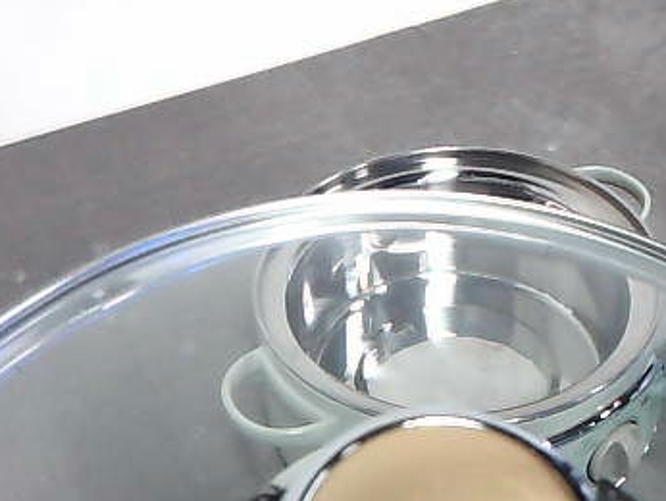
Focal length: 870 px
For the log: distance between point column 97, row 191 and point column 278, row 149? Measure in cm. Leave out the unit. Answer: 16.7
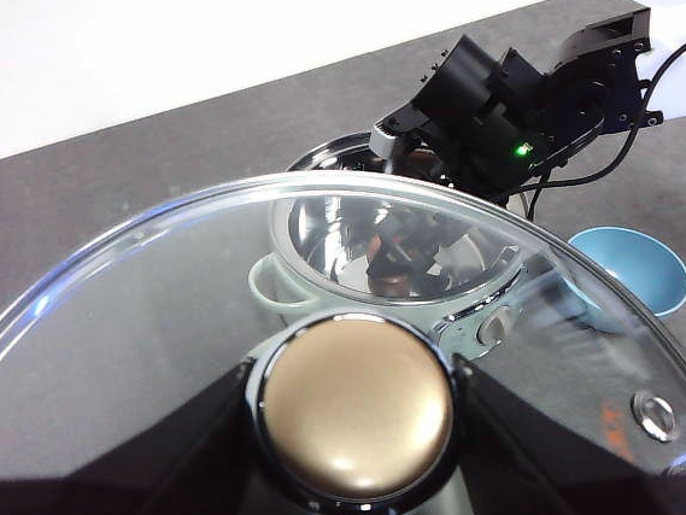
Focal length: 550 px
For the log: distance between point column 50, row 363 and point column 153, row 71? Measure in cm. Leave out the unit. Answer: 78.1
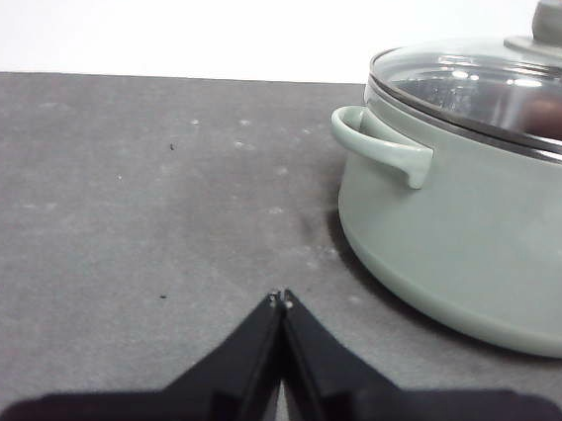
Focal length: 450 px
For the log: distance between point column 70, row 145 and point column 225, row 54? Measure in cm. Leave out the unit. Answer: 35.4
